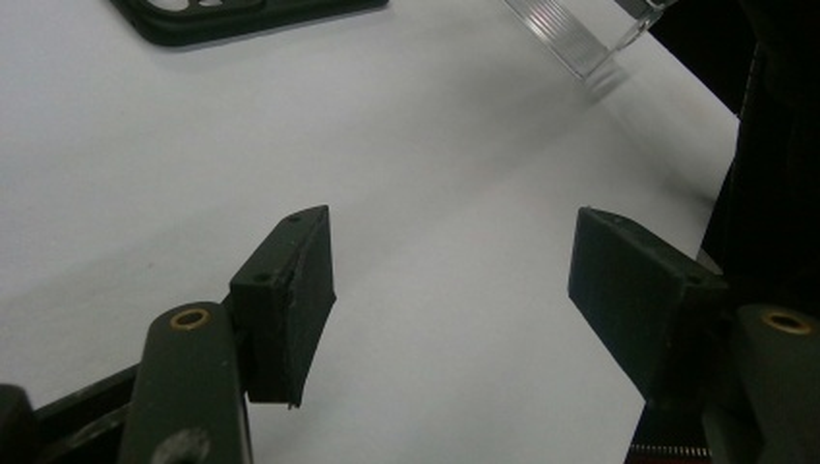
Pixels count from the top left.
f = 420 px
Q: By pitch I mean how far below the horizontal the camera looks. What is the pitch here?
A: Roughly 51°
